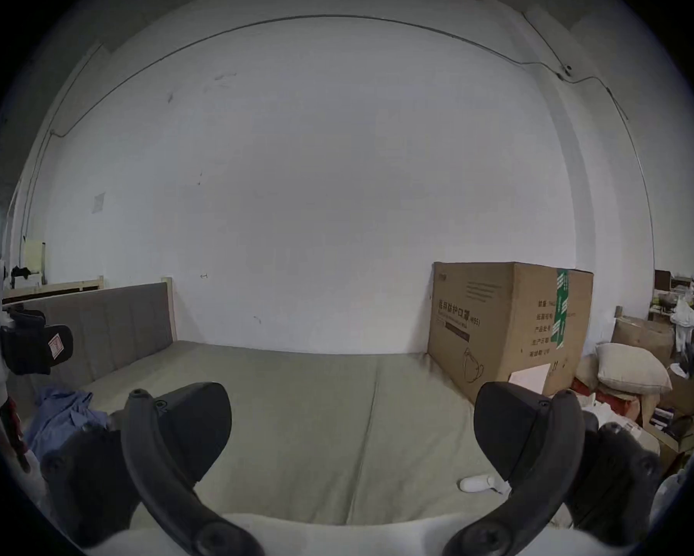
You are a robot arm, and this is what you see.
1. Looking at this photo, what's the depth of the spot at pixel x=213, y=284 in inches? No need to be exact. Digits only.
43
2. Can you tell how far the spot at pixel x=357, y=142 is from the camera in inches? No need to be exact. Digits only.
41
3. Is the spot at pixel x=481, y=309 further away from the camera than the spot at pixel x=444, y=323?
no
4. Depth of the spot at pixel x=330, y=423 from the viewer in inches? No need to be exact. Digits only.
21
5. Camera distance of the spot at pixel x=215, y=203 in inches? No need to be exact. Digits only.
42
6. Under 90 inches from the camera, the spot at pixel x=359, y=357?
yes
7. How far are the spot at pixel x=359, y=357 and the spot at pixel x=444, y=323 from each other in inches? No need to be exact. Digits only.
18
